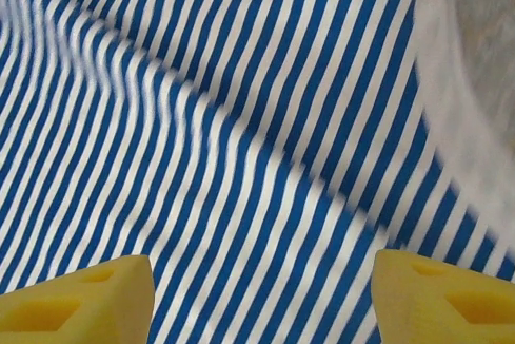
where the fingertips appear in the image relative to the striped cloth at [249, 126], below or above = below
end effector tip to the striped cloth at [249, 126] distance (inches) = 4
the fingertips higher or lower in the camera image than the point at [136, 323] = higher
